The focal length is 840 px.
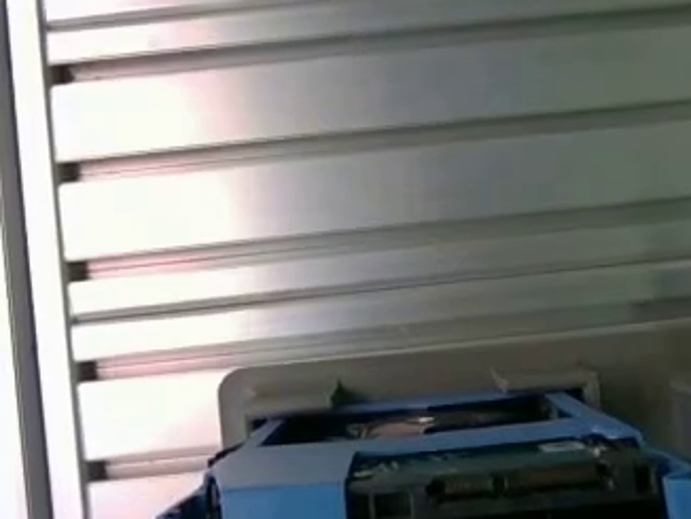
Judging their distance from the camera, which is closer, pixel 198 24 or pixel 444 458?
pixel 444 458

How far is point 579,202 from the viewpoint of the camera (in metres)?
0.331

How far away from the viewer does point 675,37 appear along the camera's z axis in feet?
1.082

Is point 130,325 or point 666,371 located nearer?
point 666,371

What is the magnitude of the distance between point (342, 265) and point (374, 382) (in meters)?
0.048

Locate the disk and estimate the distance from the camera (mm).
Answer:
(441, 481), 180 mm

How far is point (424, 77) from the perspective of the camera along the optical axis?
33.6 cm

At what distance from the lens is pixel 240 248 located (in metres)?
0.340

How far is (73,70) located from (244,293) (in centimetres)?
11.5

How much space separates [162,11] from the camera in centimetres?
34.5

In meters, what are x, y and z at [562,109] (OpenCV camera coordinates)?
(0.088, -0.061, 0.332)

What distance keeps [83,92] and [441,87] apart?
0.472ft

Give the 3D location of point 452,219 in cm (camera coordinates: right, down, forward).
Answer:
(4.3, -1.6, 33.4)

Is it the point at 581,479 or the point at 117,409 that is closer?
the point at 581,479

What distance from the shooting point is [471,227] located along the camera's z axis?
33.4 cm

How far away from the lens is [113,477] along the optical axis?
342mm

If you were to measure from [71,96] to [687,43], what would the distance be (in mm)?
250

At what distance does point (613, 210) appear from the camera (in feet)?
1.085
